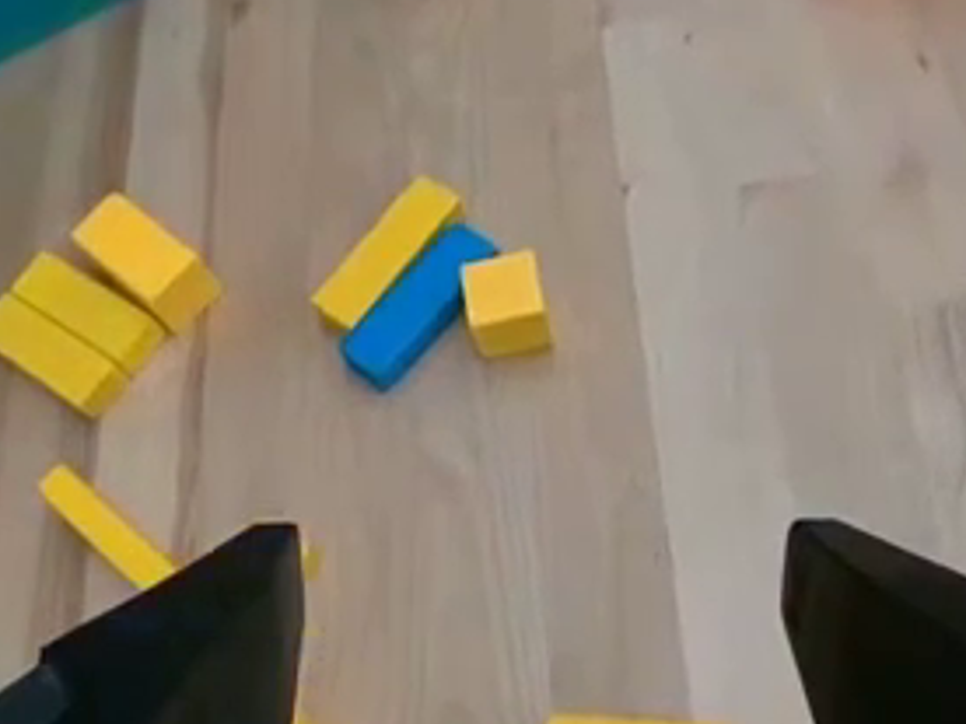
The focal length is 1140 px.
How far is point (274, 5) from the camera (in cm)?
58.1
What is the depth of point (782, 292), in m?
0.450
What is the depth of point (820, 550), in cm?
10.0
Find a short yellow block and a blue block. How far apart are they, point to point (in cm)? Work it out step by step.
Short yellow block: pixel (36, 348), depth ≈ 49.8 cm
Blue block: pixel (418, 306), depth ≈ 46.6 cm
Difference in the image plane ≈ 16.9 cm
Depth difference = 49.8 - 46.6 = 3.2 cm
Total distance = sqrt(difference in the image plane^2 + depth difference^2) = sqrt(16.9^2 + 3.2^2) = 17.2 cm
